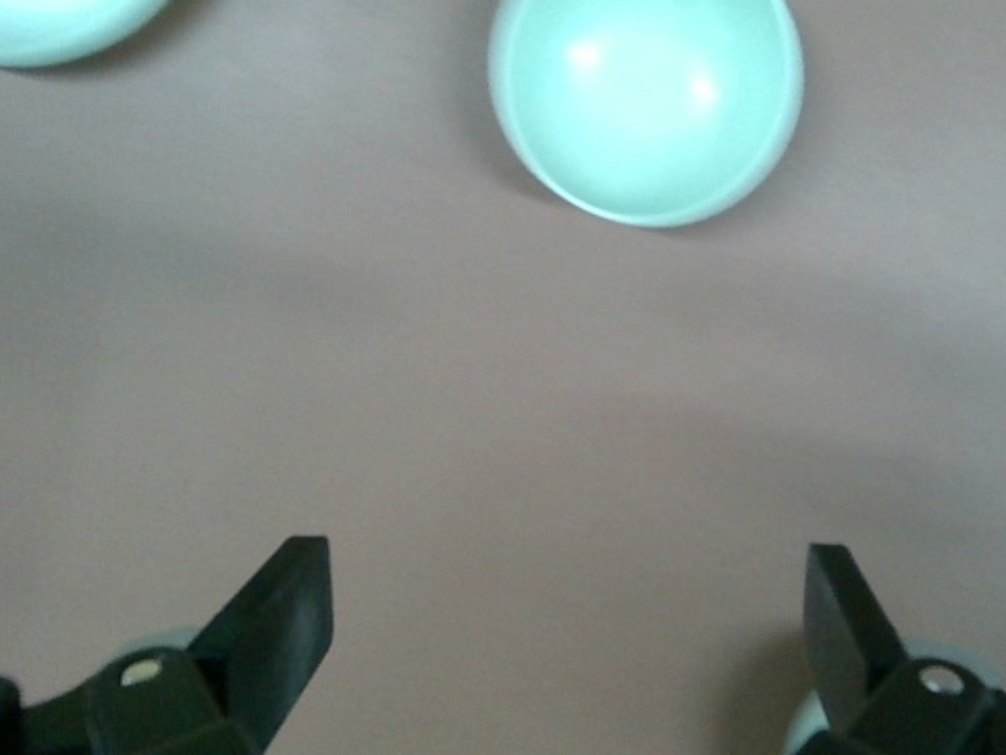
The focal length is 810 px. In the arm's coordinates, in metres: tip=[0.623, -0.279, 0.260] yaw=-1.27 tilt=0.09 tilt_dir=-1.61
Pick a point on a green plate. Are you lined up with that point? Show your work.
Green plate: at (71, 11)
Where the gripper would land: (558, 340)
Gap right in the picture ≈ -0.230 m
Gap up in the picture ≈ 0.171 m
Picture right, in the arm's axes = (cos(yaw), sin(yaw)) = (cos(-1.27), sin(-1.27)) = (0.296, -0.955)
Picture up, in the arm's axes = (-sin(yaw), cos(yaw)) = (0.955, 0.296)
Move = gap right · picture right + gap up · picture up = -0.230 · (0.296, -0.955) + 0.171 · (0.955, 0.296) = (0.095, 0.270) m
Goal = tip + move = (0.623, -0.279) + (0.095, 0.270) = (0.718, -0.009) m
Length of the move = √(0.095² + 0.270²) = 0.286 m
Lined up (within 0.02 m)? 0.286 ≥ 0.02, so no
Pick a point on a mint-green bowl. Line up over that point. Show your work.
Mint-green bowl: at (647, 67)
Where the gripper would land: (558, 340)
Gap right in the picture ≈ 0.048 m
Gap up in the picture ≈ 0.139 m
Picture right, in the arm's axes = (cos(yaw), sin(yaw)) = (cos(-1.27), sin(-1.27)) = (0.296, -0.955)
Picture up, in the arm's axes = (-sin(yaw), cos(yaw)) = (0.955, 0.296)
Move = gap right · picture right + gap up · picture up = 0.048 · (0.296, -0.955) + 0.139 · (0.955, 0.296) = (0.147, -0.005) m
Goal = tip + move = (0.623, -0.279) + (0.147, -0.005) = (0.770, -0.284) m
Length of the move = √(0.147² + (-0.005)²) = 0.147 m
Lined up to begin with (within 0.02 m)? 0.147 ≥ 0.02, so no
